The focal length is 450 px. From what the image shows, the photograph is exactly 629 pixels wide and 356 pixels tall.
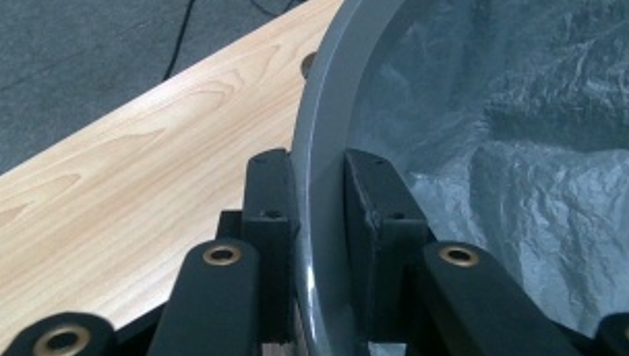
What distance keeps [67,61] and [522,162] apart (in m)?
1.30

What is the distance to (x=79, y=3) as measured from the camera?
1.30 metres

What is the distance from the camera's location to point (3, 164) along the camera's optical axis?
1.04 meters

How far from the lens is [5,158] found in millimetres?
1049

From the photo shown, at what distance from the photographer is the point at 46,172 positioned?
38.6 centimetres

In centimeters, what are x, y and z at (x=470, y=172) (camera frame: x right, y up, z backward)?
(7.1, 0.2, -21.1)

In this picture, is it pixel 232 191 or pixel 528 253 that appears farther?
pixel 232 191

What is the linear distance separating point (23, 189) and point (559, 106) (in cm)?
40.2

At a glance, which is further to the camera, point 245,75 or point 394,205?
point 245,75

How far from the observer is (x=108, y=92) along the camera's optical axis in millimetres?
1172

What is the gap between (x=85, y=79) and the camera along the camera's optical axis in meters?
1.18

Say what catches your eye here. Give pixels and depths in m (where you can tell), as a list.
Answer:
- crinkled bag (578, 141): 0.196 m
- ring (317, 129)

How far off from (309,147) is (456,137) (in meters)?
0.13

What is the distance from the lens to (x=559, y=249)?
18.5cm

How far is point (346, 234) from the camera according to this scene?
9.5 cm

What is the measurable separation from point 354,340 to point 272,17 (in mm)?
1388

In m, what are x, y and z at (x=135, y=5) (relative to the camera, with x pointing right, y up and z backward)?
(-0.532, 0.511, -1.326)
